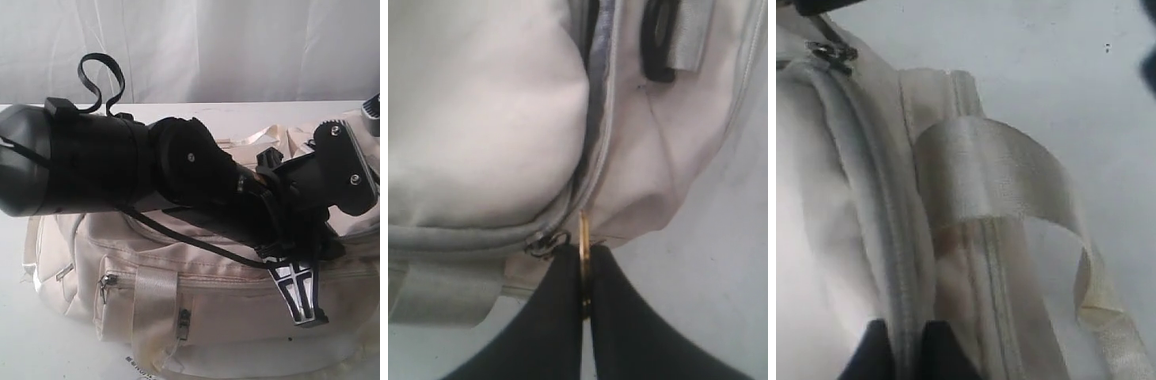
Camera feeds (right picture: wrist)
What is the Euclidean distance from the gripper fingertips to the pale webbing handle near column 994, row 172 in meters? The fingertips are 0.055m from the pale webbing handle near column 994, row 172.
